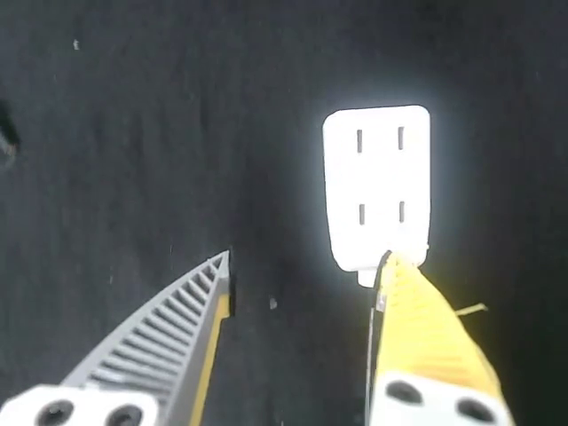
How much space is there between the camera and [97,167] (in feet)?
0.47

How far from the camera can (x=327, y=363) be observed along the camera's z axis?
142 millimetres

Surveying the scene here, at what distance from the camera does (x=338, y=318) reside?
141mm

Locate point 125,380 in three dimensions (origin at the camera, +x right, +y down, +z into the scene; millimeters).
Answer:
(-28, 33, 77)

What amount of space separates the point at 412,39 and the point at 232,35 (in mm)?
61

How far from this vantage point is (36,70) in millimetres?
141

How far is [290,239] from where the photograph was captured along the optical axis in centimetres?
14.1

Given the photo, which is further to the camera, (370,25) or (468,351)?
(370,25)

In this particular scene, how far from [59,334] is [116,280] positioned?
1.13 inches

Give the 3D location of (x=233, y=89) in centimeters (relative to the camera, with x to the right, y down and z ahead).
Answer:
(-1.4, -4.1, 13.9)

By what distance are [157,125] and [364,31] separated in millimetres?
77

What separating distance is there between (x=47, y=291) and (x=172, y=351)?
0.277 ft

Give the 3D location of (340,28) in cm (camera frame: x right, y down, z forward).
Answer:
(2.2, -6.0, 13.6)

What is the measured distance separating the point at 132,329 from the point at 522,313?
4.96 inches

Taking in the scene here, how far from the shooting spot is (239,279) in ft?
0.47

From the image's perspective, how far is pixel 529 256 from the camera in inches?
5.40

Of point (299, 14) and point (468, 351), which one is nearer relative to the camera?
point (468, 351)

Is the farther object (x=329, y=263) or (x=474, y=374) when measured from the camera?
(x=329, y=263)

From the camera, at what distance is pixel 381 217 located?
0.13 metres

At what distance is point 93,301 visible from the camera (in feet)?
0.47

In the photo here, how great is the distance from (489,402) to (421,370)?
1.3cm
